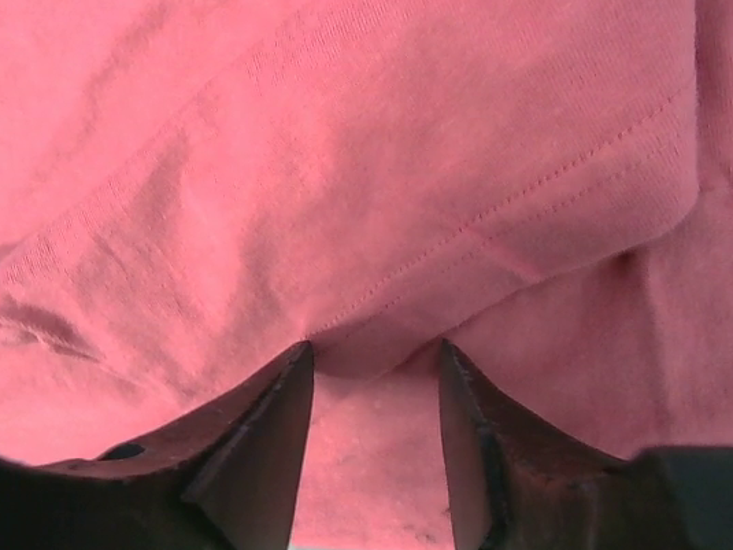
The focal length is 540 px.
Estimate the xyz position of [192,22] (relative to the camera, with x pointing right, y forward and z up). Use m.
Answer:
(-0.044, 0.139, 0.064)

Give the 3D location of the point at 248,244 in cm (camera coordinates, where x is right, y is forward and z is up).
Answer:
(-3.0, 13.9, 0.8)

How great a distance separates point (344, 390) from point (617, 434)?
0.078 m

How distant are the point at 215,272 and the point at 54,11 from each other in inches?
3.21

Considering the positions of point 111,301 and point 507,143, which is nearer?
point 507,143

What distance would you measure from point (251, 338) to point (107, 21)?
0.091 m

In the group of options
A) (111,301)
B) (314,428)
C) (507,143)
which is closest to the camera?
(507,143)

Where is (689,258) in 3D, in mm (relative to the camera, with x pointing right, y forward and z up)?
(79, 127, 4)

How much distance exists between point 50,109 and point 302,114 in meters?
0.080

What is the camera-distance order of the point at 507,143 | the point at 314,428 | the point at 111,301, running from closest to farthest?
the point at 507,143
the point at 111,301
the point at 314,428

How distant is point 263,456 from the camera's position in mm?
92

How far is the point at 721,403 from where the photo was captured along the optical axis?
0.439 feet

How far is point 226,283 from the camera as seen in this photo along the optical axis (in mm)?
143

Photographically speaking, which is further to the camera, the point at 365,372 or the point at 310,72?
the point at 365,372

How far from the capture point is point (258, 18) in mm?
135

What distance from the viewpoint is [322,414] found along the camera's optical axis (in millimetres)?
165

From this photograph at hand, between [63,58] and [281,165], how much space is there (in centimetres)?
7.2

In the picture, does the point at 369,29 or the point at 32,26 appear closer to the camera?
the point at 369,29

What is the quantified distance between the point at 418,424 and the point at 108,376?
0.099 m

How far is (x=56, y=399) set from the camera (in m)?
0.187

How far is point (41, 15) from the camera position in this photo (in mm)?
148

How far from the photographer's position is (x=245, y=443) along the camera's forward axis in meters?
0.083

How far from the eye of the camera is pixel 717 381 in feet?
0.436
